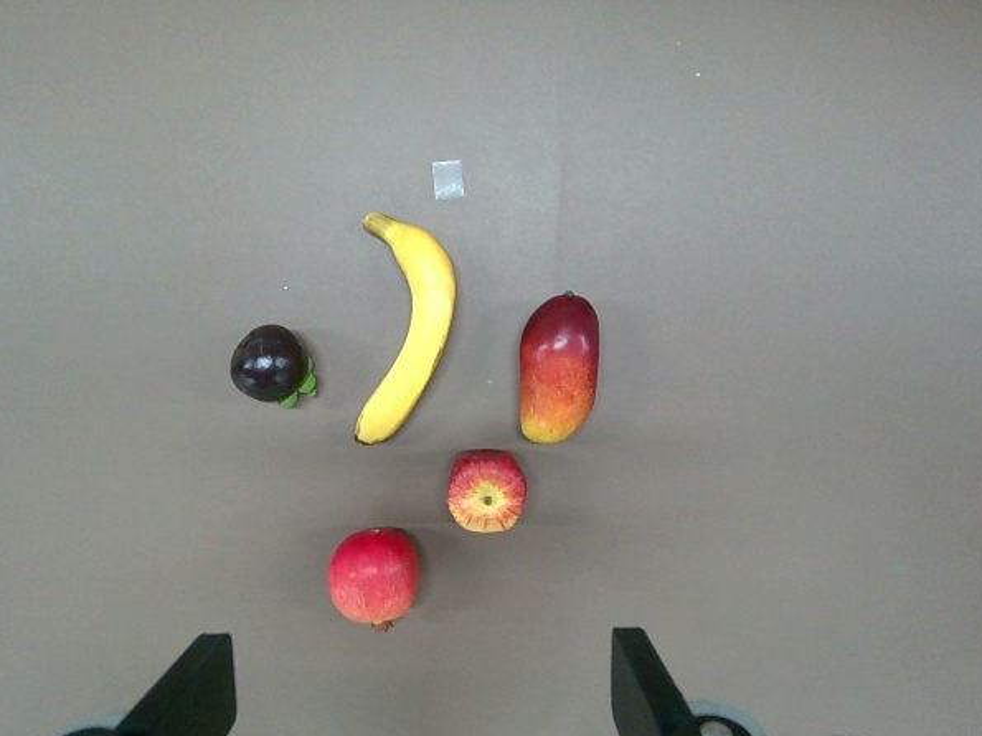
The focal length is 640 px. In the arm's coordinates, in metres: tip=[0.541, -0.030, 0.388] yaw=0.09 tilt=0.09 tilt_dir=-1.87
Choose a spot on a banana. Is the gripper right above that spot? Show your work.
Banana: pixel (426, 268)
Where the gripper would land: (471, 395)
Offset right in the picture ≈ -0.032 m
Offset up in the picture ≈ 0.107 m
Picture right, in the arm's axes = (cos(yaw), sin(yaw)) = (cos(0.09), sin(0.09)) = (0.996, 0.090)
Picture up, in the arm's axes = (-sin(yaw), cos(yaw)) = (-0.090, 0.996)
Move = offset right · picture right + offset up · picture up = -0.032 · (0.996, 0.090) + 0.107 · (-0.090, 0.996) = (-0.042, 0.104) m
Target = tip + move = (0.541, -0.030) + (-0.042, 0.104) = (0.499, 0.074) m
Distance to move = √((-0.042)² + 0.104²) = 0.112 m
Lined up (within 0.02 m)? 0.112 ≥ 0.02, so no
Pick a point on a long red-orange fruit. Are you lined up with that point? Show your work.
Long red-orange fruit: pixel (558, 339)
Where the gripper would land: (471, 395)
Offset right in the picture ≈ 0.069 m
Offset up in the picture ≈ 0.051 m
Picture right, in the arm's axes = (cos(yaw), sin(yaw)) = (cos(0.09), sin(0.09)) = (0.996, 0.090)
Picture up, in the arm's axes = (-sin(yaw), cos(yaw)) = (-0.090, 0.996)
Move = offset right · picture right + offset up · picture up = 0.069 · (0.996, 0.090) + 0.051 · (-0.090, 0.996) = (0.064, 0.057) m
Target = tip + move = (0.541, -0.030) + (0.064, 0.057) = (0.605, 0.027) m
Distance to move = √(0.064² + 0.057²) = 0.086 m
Lined up (within 0.02 m)? 0.086 ≥ 0.02, so no
